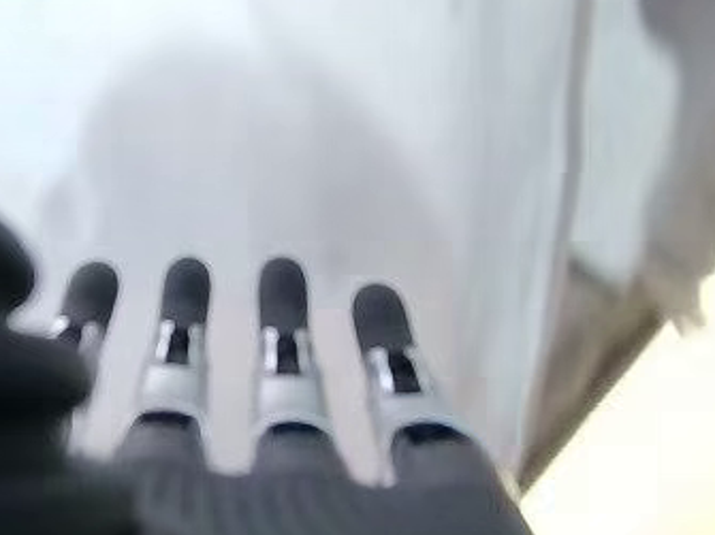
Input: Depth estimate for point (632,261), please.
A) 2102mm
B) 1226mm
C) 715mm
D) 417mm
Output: D
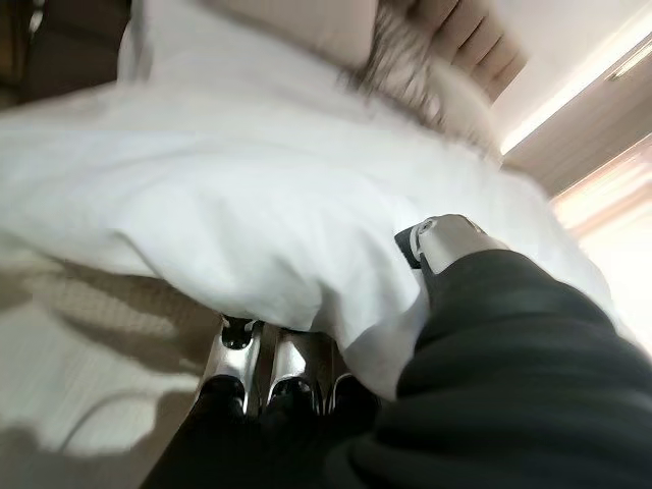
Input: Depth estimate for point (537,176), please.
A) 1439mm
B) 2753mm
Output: B
